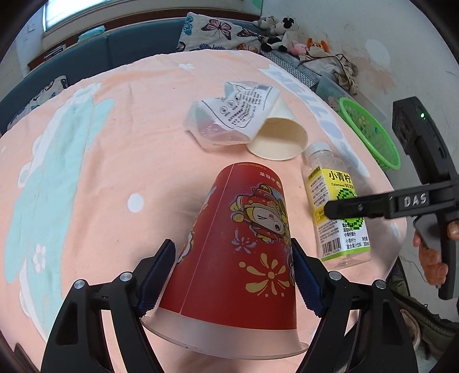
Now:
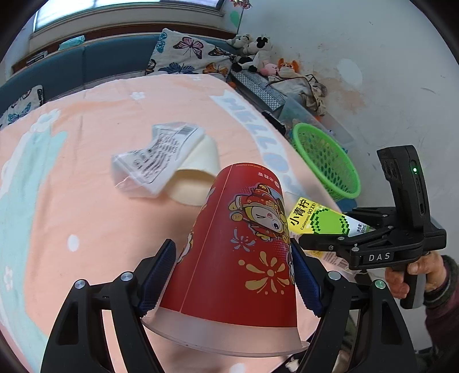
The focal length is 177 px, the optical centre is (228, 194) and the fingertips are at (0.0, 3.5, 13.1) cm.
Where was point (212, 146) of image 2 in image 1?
[285, 105]
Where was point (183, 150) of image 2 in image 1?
[267, 102]
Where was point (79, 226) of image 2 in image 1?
[142, 184]
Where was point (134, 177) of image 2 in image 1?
[222, 123]
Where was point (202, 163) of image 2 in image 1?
[287, 115]
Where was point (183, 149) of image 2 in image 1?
[267, 101]
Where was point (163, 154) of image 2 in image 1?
[248, 105]
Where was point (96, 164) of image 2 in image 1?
[154, 124]
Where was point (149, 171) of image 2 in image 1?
[237, 118]
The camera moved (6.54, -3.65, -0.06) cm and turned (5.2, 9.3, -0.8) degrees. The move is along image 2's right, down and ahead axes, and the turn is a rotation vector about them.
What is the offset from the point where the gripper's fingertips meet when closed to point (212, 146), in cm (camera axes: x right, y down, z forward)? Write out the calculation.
Match in image 1: (285, 105)
Lens distortion: too large to triangulate
Depth ≈ 22.8 cm
Right of the camera ≈ -2.2 cm
Down from the camera ≈ -6.4 cm
From the fingertips = (right, down, depth) - fingertips = (-2.2, -6.4, 22.8) - (0.0, 3.5, 13.1) = (-2.2, -9.9, 9.7) cm
Would closing now pinch that exact spot? no
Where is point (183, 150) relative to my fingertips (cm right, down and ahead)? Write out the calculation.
Match in image 1: (267, 102)
Lens distortion: too large to triangulate
Depth ≈ 18.6 cm
Right of the camera ≈ -5.0 cm
Down from the camera ≈ -4.9 cm
From the fingertips = (right, down, depth) - fingertips = (-5.0, -4.9, 18.6) - (0.0, 3.5, 13.1) = (-5.0, -8.4, 5.5) cm
Would closing now pinch that exact spot? no
